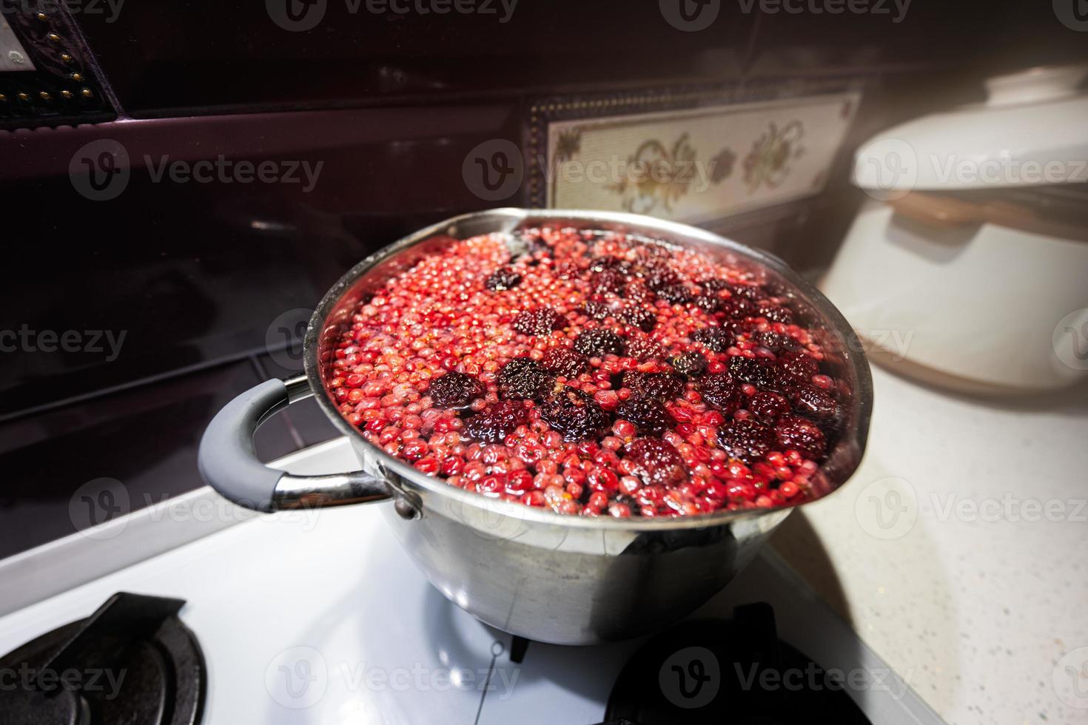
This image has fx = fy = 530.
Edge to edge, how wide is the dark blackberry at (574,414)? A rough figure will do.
approx. 1 inch
